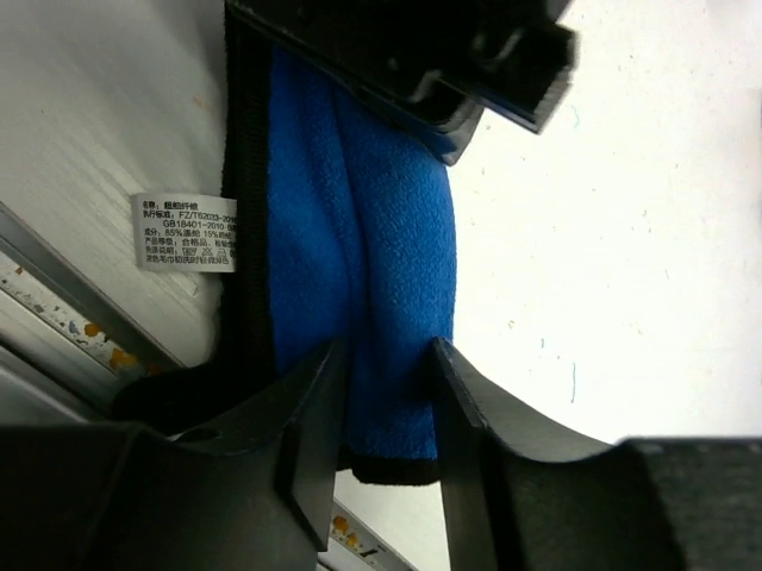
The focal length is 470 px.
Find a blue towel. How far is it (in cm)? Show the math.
Pixel: (361, 231)
Edges: (270, 266), (455, 266)
Apparent size = 455 - 270 = 185 px
Real size ≈ 5.6 cm
Depth = focal length * real size / apparent size = 470 * 5.6 / 185 = 14.2 cm
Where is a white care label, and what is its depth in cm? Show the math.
Pixel: (183, 231)
Edges: (135, 232), (235, 232)
Apparent size = 235 - 135 = 100 px
Real size ≈ 2.7 cm
Depth = focal length * real size / apparent size = 470 * 2.7 / 100 = 12.7 cm
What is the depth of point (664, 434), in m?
0.373
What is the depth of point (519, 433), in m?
0.076
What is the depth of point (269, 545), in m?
0.068
